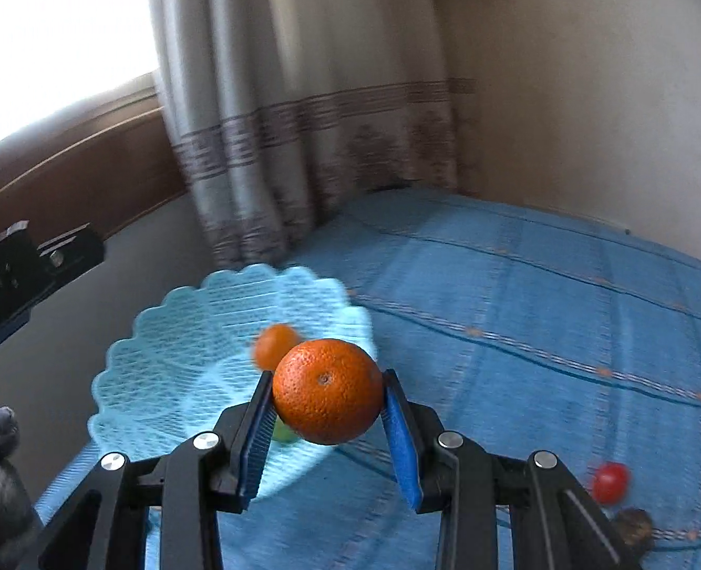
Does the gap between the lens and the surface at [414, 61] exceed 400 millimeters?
yes
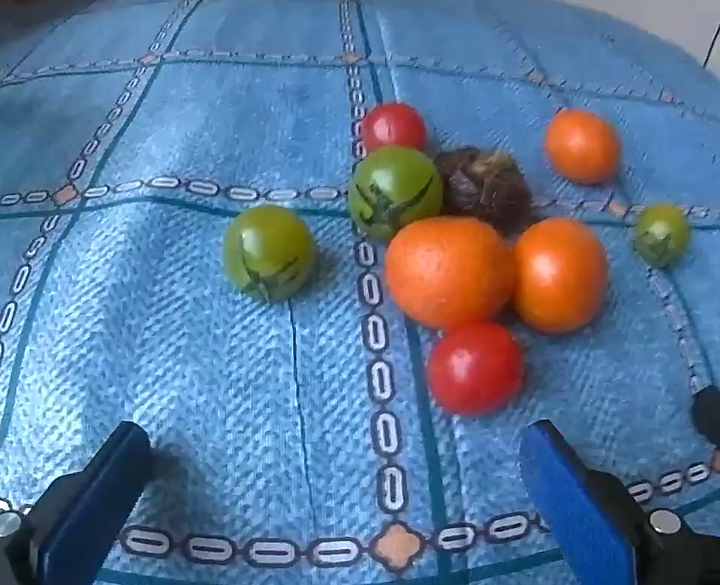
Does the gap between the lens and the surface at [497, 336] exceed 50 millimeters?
yes
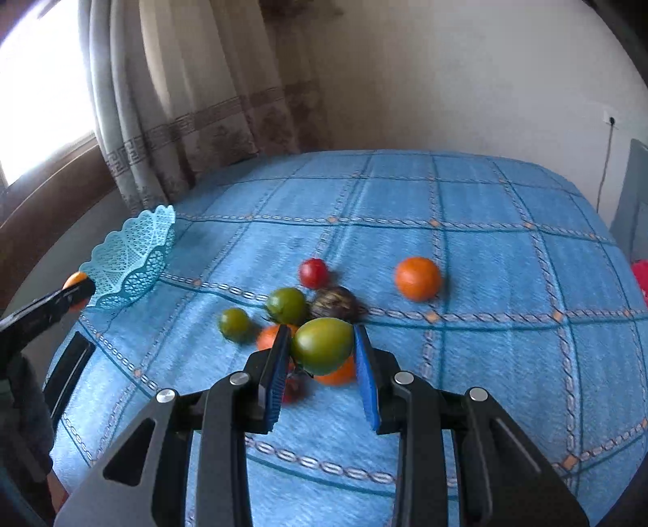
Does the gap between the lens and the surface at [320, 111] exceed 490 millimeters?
yes
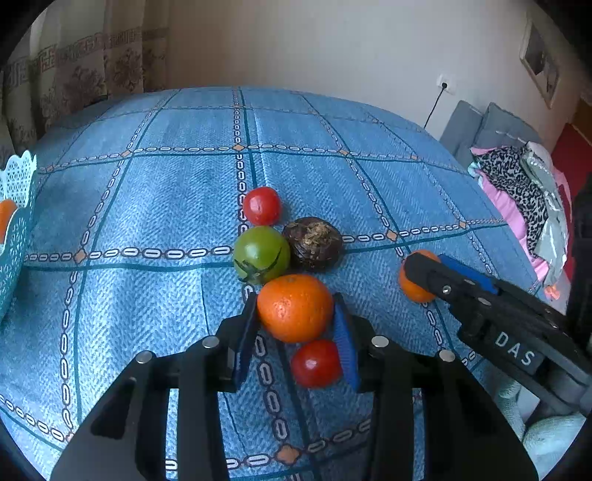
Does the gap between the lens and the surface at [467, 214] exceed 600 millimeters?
no
